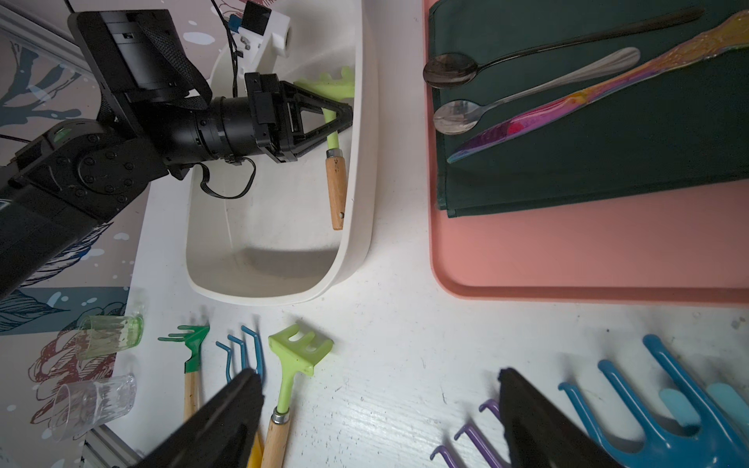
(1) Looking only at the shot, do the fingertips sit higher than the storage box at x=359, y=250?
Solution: no
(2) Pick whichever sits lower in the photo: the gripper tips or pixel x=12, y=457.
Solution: pixel x=12, y=457
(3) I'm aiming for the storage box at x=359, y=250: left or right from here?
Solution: left
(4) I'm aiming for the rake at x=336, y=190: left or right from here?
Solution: left
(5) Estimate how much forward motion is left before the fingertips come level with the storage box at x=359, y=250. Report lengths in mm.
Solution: approx. 169 millimetres
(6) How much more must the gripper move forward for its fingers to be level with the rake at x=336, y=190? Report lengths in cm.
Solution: approx. 22.5 centimetres
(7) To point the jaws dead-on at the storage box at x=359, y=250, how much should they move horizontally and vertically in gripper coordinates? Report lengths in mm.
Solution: 18 millimetres left and 48 millimetres down
